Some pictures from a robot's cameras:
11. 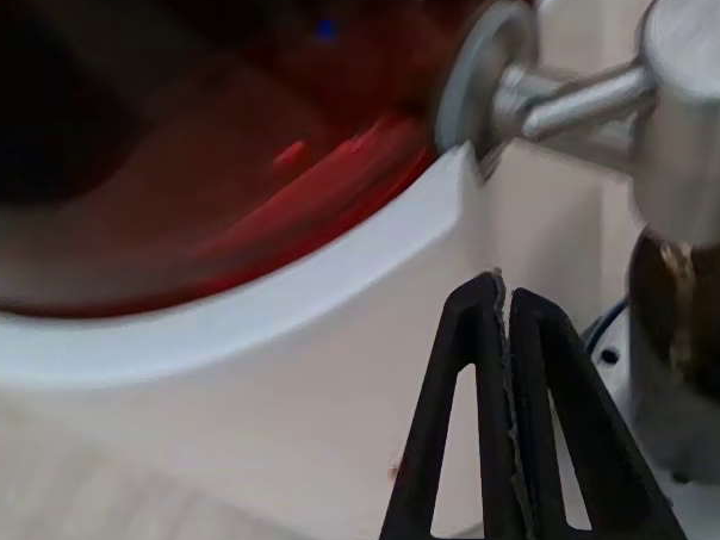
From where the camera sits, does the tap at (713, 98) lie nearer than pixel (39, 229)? Yes
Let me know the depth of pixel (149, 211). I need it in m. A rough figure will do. 0.15m
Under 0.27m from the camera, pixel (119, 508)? No
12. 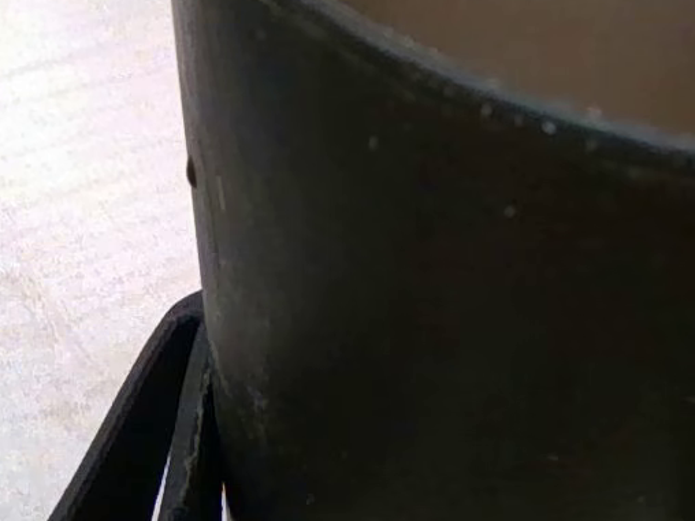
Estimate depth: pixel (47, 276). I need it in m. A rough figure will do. 0.18m
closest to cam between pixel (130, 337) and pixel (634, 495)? Pixel (634, 495)
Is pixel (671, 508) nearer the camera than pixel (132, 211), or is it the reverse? Pixel (671, 508)
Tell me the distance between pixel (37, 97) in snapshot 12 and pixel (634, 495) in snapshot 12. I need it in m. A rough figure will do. 0.19m
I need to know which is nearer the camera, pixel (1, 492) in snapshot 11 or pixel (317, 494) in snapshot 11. Pixel (317, 494) in snapshot 11
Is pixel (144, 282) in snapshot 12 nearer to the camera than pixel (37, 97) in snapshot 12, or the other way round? Pixel (144, 282) in snapshot 12
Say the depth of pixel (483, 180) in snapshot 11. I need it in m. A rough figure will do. 0.19m
